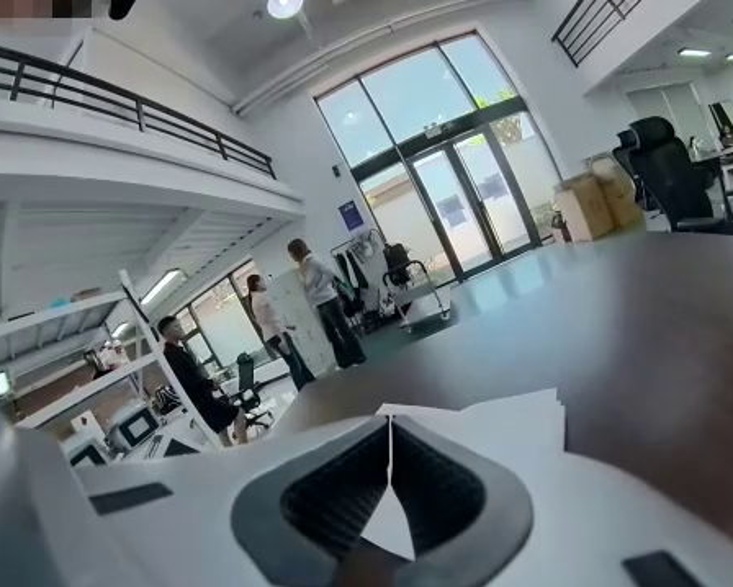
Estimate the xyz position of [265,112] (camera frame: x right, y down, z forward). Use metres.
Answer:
(-1.972, -3.414, 3.946)

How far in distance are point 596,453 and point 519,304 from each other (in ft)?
1.551

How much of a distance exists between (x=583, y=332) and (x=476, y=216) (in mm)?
4153

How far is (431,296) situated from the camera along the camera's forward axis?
3526 millimetres

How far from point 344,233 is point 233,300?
114.04 inches

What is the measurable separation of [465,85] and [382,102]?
1566 millimetres

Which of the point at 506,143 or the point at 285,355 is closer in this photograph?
the point at 285,355

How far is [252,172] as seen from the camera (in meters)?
2.933

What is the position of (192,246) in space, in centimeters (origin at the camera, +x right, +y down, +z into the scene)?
(-271.4, -72.6, 343.6)

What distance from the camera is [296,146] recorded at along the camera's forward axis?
3.991 metres

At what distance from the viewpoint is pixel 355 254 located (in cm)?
390.1

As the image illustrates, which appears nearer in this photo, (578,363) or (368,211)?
(578,363)

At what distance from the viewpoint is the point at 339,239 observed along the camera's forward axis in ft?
13.539

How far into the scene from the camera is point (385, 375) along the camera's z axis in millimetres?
613

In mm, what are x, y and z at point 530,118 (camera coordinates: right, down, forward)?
(2923, -3234, 3354)

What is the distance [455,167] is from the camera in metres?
3.845

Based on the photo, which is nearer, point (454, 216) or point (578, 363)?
point (578, 363)

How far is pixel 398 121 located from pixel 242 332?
5230 millimetres

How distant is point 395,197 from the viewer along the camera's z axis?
13.549 ft

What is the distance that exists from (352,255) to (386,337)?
4.567ft

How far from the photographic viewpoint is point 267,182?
10.498 feet

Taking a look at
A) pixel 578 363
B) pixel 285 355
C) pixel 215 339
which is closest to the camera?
pixel 578 363

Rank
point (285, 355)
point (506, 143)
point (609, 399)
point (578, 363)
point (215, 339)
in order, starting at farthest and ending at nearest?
point (215, 339) > point (506, 143) > point (285, 355) > point (578, 363) > point (609, 399)
